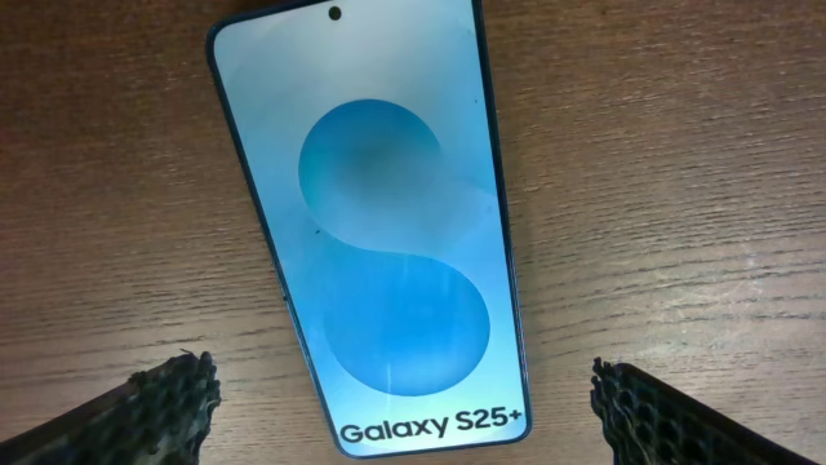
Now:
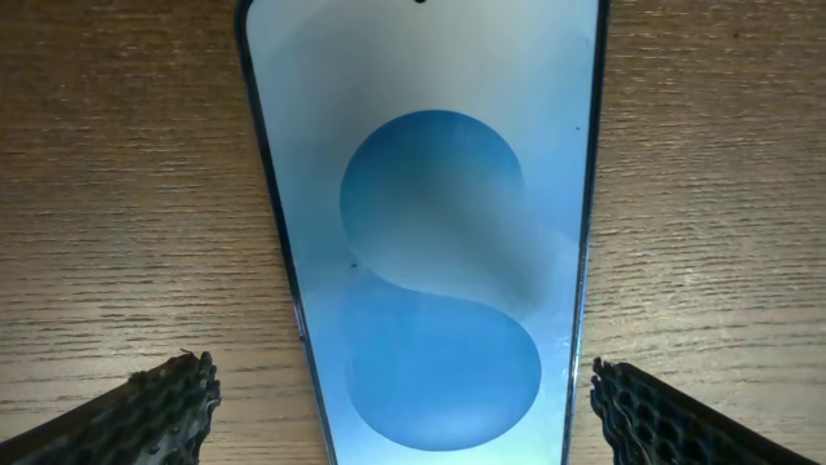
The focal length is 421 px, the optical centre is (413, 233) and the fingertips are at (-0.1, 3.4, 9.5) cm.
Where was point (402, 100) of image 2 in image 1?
[333, 94]
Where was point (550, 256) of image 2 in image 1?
[472, 208]
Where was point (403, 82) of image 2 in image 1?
[333, 80]
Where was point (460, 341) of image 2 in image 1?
[414, 292]
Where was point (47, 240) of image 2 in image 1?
[90, 234]
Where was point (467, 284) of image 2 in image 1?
[411, 241]
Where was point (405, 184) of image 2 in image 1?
[349, 161]
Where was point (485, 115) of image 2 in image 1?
[398, 98]
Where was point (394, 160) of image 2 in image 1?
[337, 144]
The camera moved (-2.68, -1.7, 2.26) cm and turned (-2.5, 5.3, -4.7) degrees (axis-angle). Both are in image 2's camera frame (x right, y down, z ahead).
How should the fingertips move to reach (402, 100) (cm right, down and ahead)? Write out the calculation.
In image 1: (333, 94)
Lens distortion: small
With the camera's turn undone = (333, 94) rotated by (2.5, -5.3, 4.7) degrees = (303, 62)
Parallax in x = 303 - 402 = -99 px
Pixels from centre = 303 - 413 = -110 px
Depth = (focal length × move right - pixels from centre × move ahead) / parallax = (421 × (-2.68) - (-110) × 2.26) / (-99) = (-1128.28 - (-248.6)) / (-99) = -879.68 / (-99) = 8.9 cm
Right of the camera = (x - centre x) × depth / focal length = (402 - 413) × 8.9 / 421 = -0.2 cm
Down from the camera = (y - centre y) × depth / focal length = (100 - 233) × 8.9 / 421 = -2.8 cm
From the fingertips = (right, down, depth) - fingertips = (-0.2, -2.8, 8.9) - (-0.1, 3.4, 9.5) = (-0.1, -6.2, -0.6) cm
Is that point where the fingertips would close? no
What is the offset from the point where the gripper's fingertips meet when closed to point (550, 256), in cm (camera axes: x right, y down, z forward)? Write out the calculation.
In image 1: (472, 208)
Lens distortion: small
With the camera's turn undone = (472, 208) rotated by (2.5, -5.3, 4.7) degrees = (435, 193)
Parallax in x = 435 - 550 = -115 px
Pixels from centre = 435 - 413 = 22 px
Depth = (focal length × move right - pixels from centre × move ahead) / parallax = (421 × (-2.68) - 22 × 2.26) / (-115) = (-1128.28 - 49.72) / (-115) = -1178 / (-115) = 10.2 cm
Right of the camera = (x - centre x) × depth / focal length = (550 - 413) × 10.2 / 421 = 3.3 cm
Down from the camera = (y - centre y) × depth / focal length = (256 - 233) × 10.2 / 421 = 0.6 cm
From the fingertips = (right, down, depth) - fingertips = (3.3, 0.6, 10.2) - (-0.1, 3.4, 9.5) = (3.4, -2.8, 0.7) cm
Is that point where the fingertips would close? no
